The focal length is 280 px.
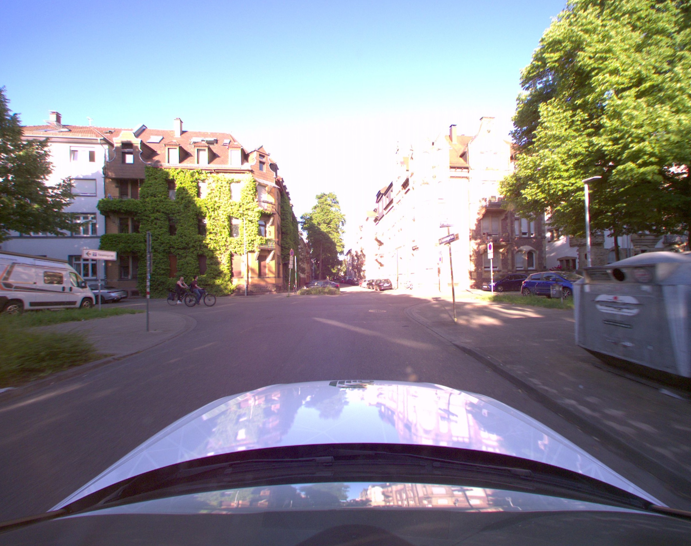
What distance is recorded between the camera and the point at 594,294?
12.8 feet

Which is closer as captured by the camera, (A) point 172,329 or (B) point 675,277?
(B) point 675,277

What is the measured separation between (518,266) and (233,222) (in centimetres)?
2904

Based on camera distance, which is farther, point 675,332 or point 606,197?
point 606,197

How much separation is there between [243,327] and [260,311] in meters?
3.85

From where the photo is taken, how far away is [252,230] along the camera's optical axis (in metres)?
25.4

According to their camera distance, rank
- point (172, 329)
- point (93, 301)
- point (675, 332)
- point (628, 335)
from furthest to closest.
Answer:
1. point (93, 301)
2. point (172, 329)
3. point (628, 335)
4. point (675, 332)

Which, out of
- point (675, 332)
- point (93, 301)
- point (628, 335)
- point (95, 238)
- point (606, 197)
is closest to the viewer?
point (675, 332)

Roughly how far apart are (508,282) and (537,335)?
21.0 metres

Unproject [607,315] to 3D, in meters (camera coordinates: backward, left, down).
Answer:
(-3.69, -3.55, 0.57)

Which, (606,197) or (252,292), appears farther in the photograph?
(252,292)

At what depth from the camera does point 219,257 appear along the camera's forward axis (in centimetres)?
2509

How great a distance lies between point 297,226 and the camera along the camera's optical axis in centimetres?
4692

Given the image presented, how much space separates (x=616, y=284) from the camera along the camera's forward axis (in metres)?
3.57

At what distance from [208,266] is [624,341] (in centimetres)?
2663

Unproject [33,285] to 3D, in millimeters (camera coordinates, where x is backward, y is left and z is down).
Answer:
(-11300, 12708, 512)

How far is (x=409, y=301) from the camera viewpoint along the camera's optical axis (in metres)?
16.6

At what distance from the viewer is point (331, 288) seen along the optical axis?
89.9 feet

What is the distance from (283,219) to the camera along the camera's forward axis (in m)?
31.9

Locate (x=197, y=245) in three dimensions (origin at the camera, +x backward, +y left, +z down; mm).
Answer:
(-24491, 13144, -2449)

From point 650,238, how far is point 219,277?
45.4 meters

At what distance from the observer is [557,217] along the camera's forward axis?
13154mm

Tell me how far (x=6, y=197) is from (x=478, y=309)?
22.8 m
